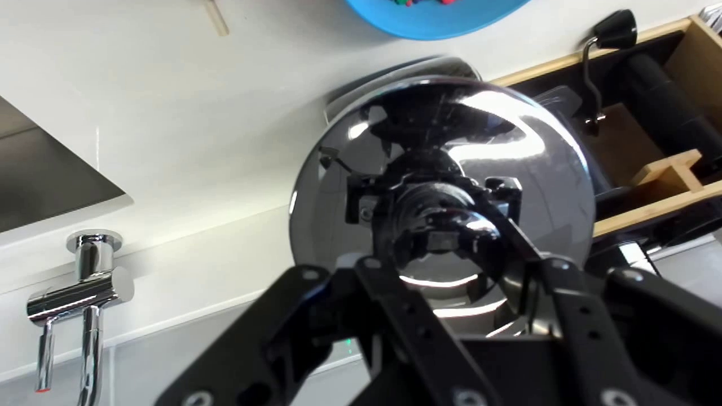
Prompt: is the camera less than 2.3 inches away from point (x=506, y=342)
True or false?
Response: false

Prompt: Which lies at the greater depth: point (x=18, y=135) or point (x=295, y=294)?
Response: point (x=18, y=135)

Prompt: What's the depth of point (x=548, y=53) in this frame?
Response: around 17 inches

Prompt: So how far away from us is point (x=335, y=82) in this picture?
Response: around 15 inches

